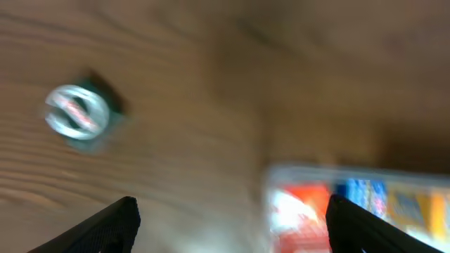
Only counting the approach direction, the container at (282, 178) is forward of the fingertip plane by 6 inches.
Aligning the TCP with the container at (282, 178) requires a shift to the right.
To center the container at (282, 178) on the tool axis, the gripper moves 3 inches to the right and 4 inches down.
